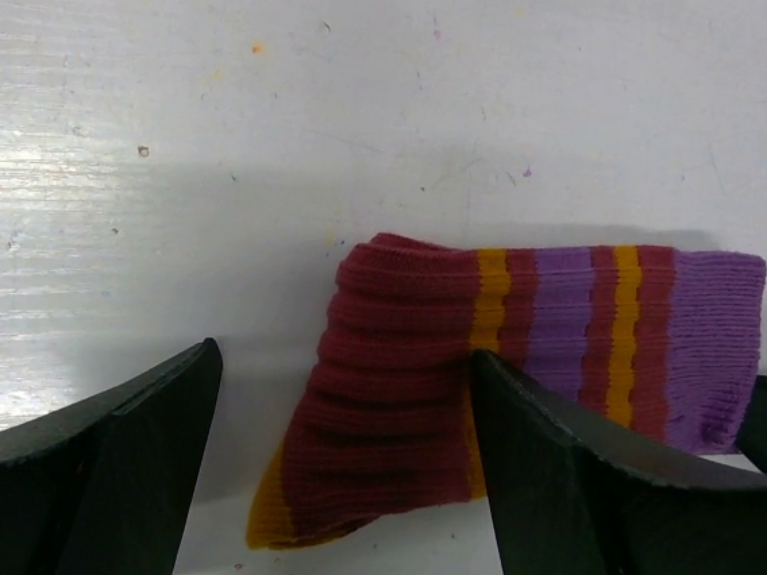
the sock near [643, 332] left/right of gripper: Right
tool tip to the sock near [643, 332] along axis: 0.02 meters
